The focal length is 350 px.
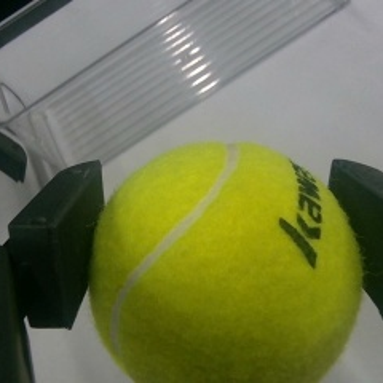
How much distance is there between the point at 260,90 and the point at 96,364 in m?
0.20

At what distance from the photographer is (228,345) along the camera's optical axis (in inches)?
2.52

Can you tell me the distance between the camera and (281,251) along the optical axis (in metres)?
0.07

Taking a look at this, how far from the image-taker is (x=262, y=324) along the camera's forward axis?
0.06 m

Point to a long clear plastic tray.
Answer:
(157, 64)

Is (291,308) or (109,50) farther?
(109,50)

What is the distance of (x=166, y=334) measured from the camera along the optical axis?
0.07m

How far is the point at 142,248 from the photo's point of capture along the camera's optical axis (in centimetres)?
7.0

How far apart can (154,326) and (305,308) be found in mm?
29

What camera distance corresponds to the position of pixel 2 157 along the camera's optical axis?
200 millimetres

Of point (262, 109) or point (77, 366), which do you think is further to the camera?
point (262, 109)

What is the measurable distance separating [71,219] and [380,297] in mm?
72

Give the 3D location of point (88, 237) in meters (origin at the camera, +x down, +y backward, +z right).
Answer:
(0.011, -0.086, -0.026)

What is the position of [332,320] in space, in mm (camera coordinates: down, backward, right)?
(26, -70, 29)

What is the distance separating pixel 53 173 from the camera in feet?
0.87

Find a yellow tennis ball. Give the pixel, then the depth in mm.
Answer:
(224,259), 65 mm

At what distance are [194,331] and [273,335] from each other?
15mm

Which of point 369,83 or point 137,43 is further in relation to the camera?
point 137,43

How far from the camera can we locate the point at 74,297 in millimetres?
77
